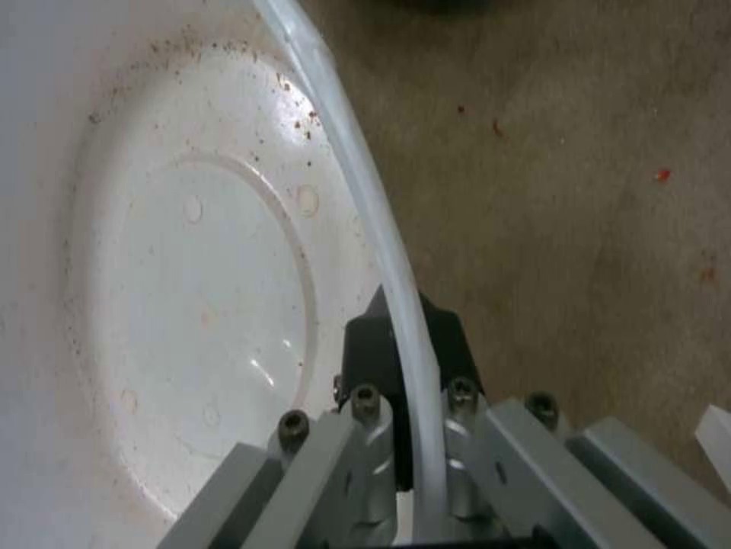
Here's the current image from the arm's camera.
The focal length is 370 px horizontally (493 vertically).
### Measure the straight-line distance from the white container at pixel (x=191, y=266) to the spot at pixel (x=531, y=256).
626 mm

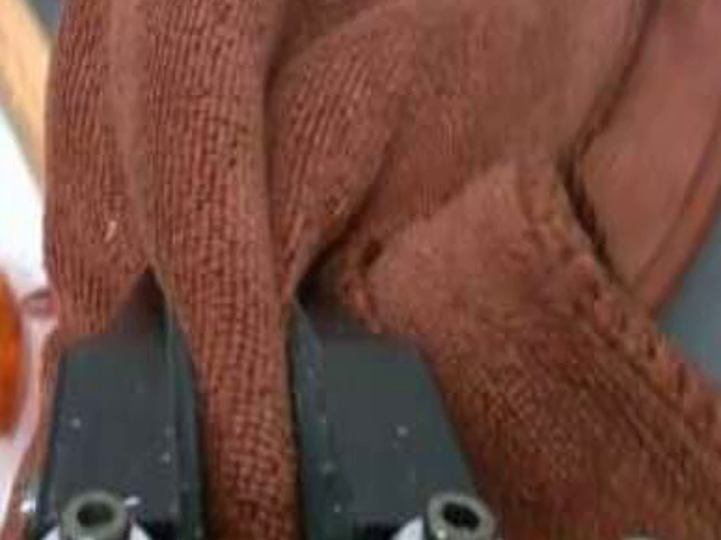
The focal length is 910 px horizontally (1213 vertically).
### Measure the straight-line distance from the spot at pixel (x=293, y=481) to the towel at pixel (x=373, y=49).
56 mm

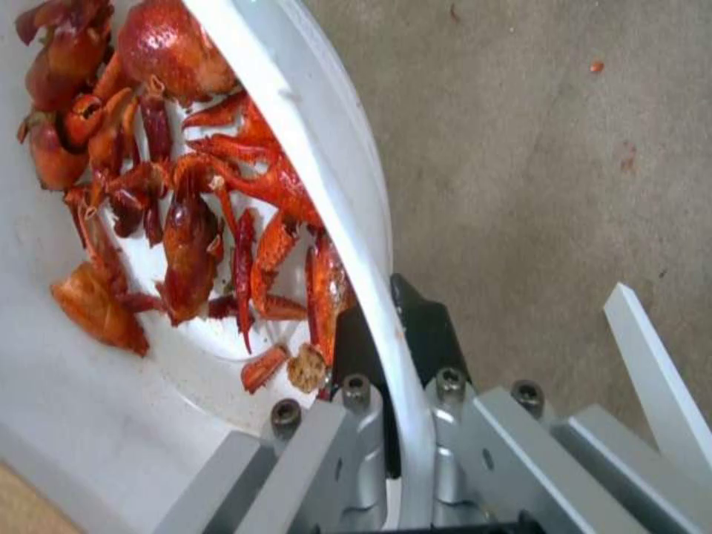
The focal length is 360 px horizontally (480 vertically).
### Measure the straight-line distance from the spot at pixel (x=497, y=291) to the spot at pixel (x=563, y=133).
267 mm

